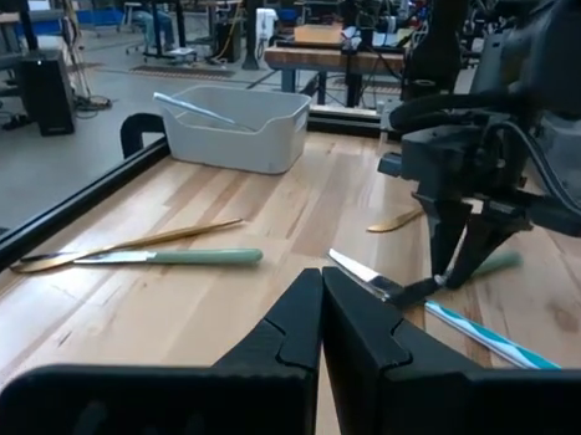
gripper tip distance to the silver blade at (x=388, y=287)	25.6 cm
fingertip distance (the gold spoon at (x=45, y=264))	34.5 cm
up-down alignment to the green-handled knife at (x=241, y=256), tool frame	down 10.4 cm
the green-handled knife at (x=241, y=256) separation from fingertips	26.5 cm
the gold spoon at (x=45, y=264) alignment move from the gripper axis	left 23.2 cm, then down 10.9 cm
